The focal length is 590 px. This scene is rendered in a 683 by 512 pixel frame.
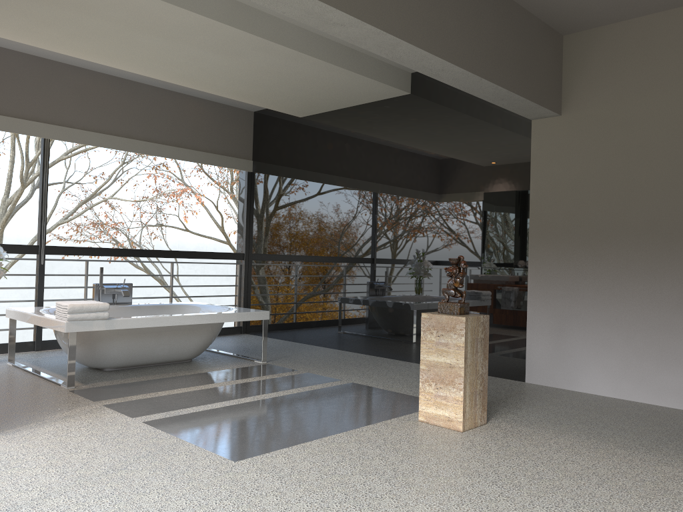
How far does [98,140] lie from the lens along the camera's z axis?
6448 millimetres

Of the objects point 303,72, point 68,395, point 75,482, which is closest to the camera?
point 75,482

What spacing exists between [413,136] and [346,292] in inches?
74.2

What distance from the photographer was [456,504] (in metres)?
2.50

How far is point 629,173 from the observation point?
183 inches

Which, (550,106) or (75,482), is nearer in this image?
(75,482)

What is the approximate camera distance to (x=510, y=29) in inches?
173

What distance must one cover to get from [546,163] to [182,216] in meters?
5.75

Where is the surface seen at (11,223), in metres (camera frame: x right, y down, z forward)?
(-3.99, -0.32, 7.15)

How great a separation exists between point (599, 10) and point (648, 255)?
6.30 ft

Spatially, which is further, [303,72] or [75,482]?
[303,72]

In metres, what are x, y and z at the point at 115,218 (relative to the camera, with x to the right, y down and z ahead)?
(-3.12, -0.44, 8.16)

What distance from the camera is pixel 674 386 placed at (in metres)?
4.38

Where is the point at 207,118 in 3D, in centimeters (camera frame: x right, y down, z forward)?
(-170, -166, 746)

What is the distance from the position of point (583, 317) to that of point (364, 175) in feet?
9.18

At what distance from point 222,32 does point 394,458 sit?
343cm

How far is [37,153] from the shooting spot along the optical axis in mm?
16696

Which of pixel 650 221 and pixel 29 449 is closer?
pixel 29 449

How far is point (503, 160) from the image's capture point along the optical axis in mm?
5404

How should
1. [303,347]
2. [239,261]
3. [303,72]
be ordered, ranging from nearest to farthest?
[303,72] → [303,347] → [239,261]

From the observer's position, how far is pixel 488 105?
18.2ft

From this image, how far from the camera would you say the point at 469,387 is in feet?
11.9

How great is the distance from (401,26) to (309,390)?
8.97 ft
